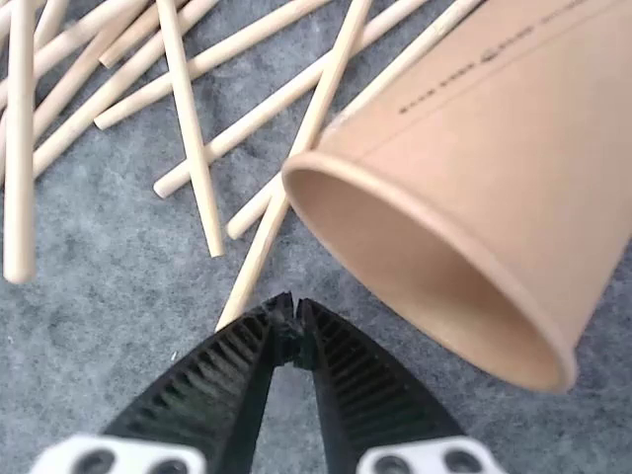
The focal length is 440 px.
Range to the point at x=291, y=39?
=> About 149 millimeters.
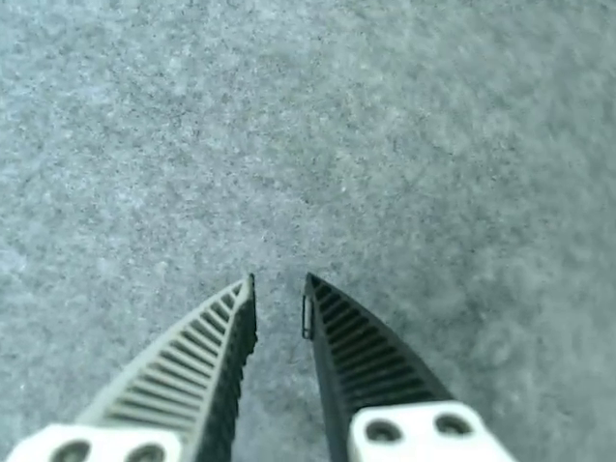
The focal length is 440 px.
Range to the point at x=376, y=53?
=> About 184 millimeters.
